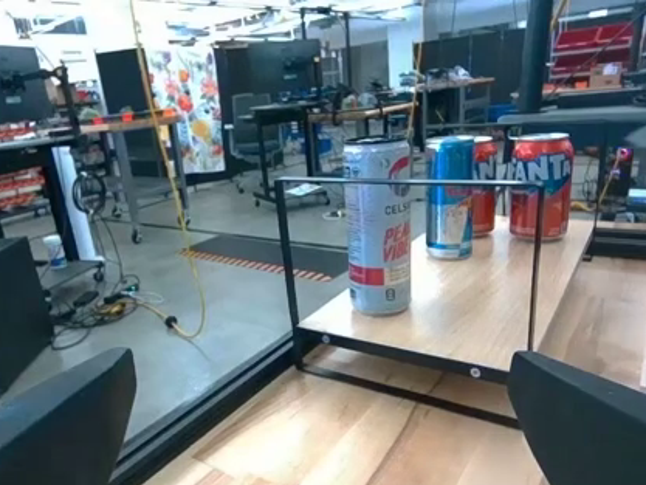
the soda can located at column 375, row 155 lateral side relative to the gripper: Right
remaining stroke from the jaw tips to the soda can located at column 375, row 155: 0.33m
